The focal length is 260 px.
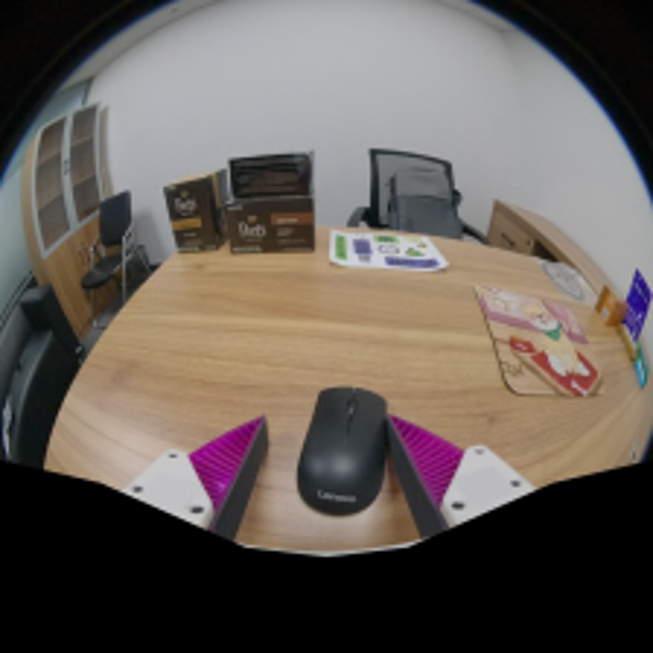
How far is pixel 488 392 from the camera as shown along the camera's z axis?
21.6cm

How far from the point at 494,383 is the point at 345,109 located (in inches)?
60.58

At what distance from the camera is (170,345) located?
25.9cm

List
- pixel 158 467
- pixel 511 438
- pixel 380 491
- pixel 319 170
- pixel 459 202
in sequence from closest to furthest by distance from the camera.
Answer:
pixel 158 467
pixel 380 491
pixel 511 438
pixel 459 202
pixel 319 170

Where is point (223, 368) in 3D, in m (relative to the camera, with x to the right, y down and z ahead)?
(-0.104, 0.044, 0.240)

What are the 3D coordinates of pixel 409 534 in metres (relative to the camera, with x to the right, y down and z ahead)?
(0.059, 0.150, 0.126)

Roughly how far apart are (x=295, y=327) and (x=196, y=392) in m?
0.128

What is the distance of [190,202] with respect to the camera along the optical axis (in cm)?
36.2

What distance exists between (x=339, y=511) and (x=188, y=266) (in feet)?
1.404

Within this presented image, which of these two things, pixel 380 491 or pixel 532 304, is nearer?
pixel 380 491

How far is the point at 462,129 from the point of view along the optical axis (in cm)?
100.8

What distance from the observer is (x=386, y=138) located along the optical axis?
1.156 metres

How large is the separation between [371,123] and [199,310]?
1.452 metres

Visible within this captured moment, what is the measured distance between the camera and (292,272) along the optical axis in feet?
1.216

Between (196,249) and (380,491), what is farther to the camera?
(196,249)

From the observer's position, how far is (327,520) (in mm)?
140

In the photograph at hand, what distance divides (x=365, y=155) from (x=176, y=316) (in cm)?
143.2

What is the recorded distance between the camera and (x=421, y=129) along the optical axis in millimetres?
1077

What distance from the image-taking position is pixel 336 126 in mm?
1137

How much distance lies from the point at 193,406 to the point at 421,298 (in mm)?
300

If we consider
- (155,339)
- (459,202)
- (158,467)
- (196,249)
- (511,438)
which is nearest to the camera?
(158,467)

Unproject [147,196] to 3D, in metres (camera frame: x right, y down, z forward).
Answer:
(-1.397, -0.999, 1.405)

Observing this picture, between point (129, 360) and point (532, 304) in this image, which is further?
point (532, 304)
